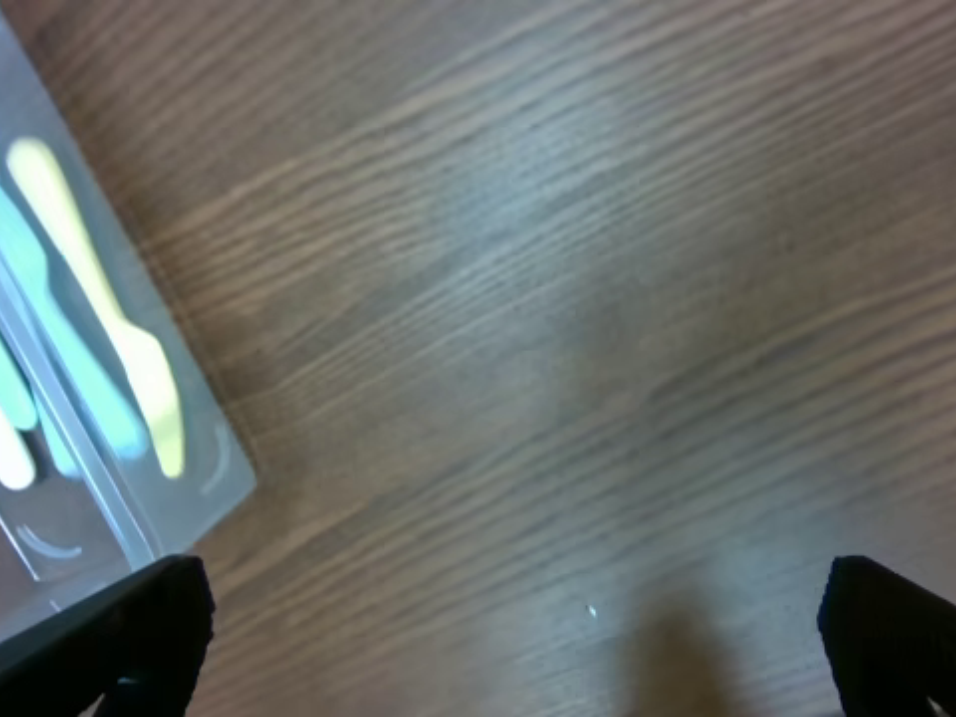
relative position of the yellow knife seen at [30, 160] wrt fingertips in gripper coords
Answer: 22.6 cm to the left; 3.0 cm up; 24.0 cm forward
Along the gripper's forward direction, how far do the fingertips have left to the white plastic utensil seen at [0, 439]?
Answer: 21.9 cm
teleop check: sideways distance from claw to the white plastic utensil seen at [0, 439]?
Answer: 27.1 cm to the left
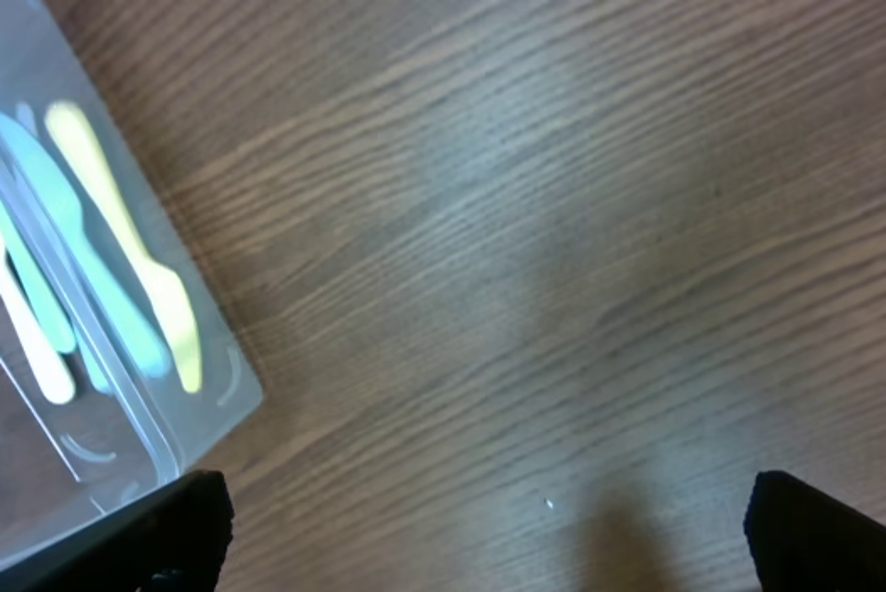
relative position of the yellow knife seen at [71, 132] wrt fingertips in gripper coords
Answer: 22.7 cm to the left; 3.2 cm up; 23.6 cm forward
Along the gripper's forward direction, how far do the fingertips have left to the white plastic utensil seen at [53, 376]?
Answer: 21.6 cm
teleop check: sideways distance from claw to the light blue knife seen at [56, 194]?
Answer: 24.7 cm to the left
